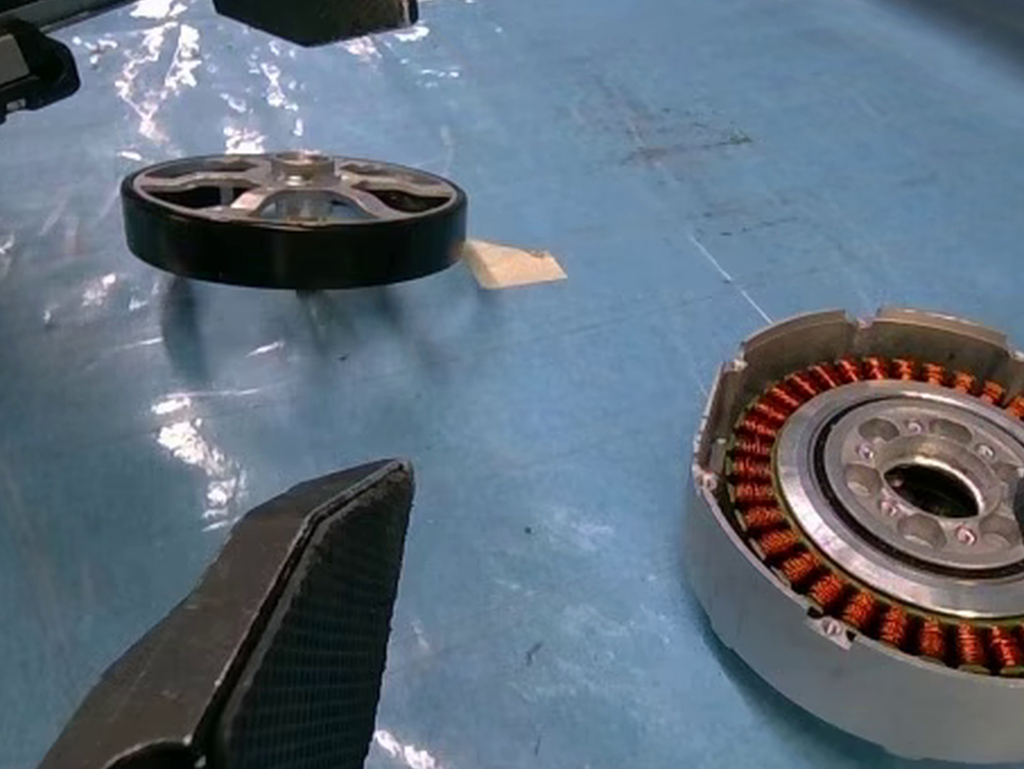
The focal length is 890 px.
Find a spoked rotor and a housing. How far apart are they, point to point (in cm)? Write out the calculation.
Spoked rotor: pixel (294, 218), depth ≈ 20.3 cm
Housing: pixel (894, 512), depth ≈ 15.1 cm
Offset across the image ≈ 13.5 cm
Depth offset = 20.3 - 15.1 = 5.2 cm
Total distance = √(offset across the image² + depth offset²) = √(13.5² + 5.2²) = 14.5 cm
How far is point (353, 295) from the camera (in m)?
0.231
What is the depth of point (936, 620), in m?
0.138
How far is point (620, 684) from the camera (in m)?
0.155
